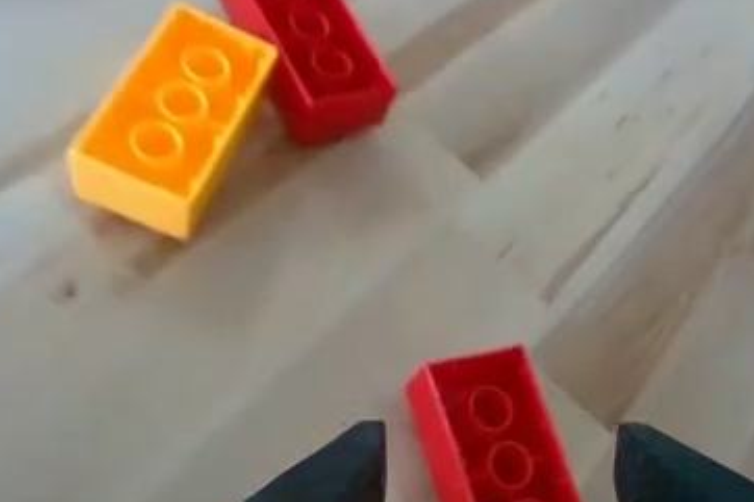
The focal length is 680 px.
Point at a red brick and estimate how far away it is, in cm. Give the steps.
Pixel: (505, 475)
Edges: (438, 495), (561, 449)
Apparent span = sqrt((561 - 438)^2 + (495 - 449)^2) = 131 px
Actual span: about 3.6 cm
Depth = focal length * actual span / apparent span = 680 * 3.6 / 131 = 18.7 cm
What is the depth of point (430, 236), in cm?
22.6
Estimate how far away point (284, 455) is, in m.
0.18
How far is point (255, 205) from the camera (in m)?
0.21
